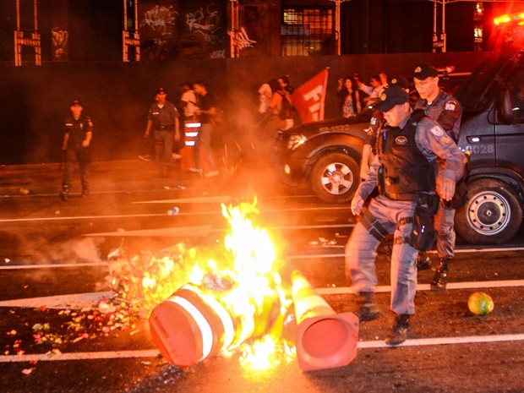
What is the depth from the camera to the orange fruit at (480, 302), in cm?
616.8
